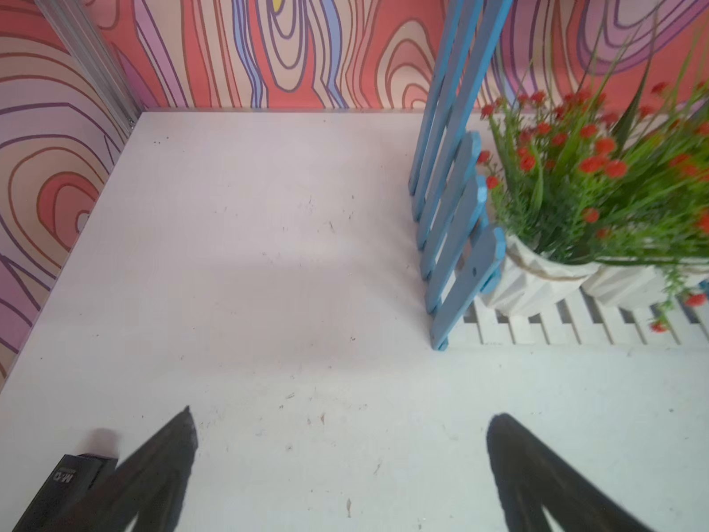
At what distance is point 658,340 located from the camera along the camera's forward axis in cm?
31.0

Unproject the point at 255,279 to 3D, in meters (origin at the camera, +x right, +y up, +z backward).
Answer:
(-0.113, -0.014, -0.328)

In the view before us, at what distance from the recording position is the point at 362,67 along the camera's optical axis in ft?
1.488

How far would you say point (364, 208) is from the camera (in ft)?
1.254

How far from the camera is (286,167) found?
410mm

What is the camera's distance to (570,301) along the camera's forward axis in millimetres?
314

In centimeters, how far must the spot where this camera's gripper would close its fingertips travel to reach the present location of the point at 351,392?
19.4

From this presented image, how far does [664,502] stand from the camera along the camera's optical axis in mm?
256

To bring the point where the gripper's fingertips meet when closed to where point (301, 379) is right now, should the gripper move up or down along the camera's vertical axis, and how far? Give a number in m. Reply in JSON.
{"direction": "down", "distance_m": 0.052}

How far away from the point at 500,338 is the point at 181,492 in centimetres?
27.7

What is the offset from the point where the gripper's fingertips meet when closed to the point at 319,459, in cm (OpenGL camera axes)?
(-2.5, -10.4, -15.8)

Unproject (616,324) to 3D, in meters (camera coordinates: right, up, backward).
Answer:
(0.255, -0.053, -0.307)

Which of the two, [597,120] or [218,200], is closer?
[597,120]

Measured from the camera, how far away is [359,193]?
15.49 inches

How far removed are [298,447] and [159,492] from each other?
19.8cm

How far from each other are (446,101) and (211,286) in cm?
28.8

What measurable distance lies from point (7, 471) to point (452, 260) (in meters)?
0.405

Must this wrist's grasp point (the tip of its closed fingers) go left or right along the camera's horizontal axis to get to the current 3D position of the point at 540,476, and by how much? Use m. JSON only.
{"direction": "right", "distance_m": 0.048}

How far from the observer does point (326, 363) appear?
291mm

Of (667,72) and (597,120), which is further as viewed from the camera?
(667,72)

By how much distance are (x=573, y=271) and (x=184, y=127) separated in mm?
515

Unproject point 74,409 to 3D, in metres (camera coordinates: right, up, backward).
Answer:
(-0.258, -0.123, -0.259)

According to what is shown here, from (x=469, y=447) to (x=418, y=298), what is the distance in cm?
13.3

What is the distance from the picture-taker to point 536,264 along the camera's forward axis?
23.8 cm

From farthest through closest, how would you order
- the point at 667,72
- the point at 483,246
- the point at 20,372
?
the point at 667,72, the point at 20,372, the point at 483,246

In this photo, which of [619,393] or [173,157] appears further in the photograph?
[173,157]

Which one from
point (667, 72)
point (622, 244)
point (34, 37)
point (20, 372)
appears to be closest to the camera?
point (622, 244)
